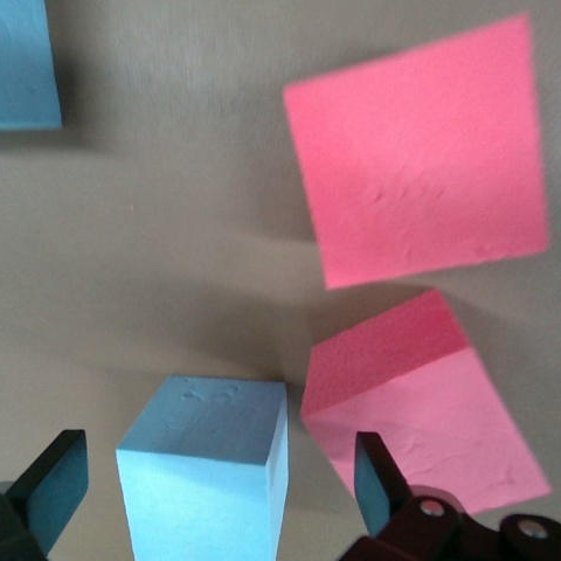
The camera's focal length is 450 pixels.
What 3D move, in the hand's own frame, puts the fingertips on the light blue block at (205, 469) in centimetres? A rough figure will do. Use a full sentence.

Using the gripper's own axes, the move from the fingertips to the light blue block at (205, 469) is 1 cm left, 1 cm down and 1 cm forward.

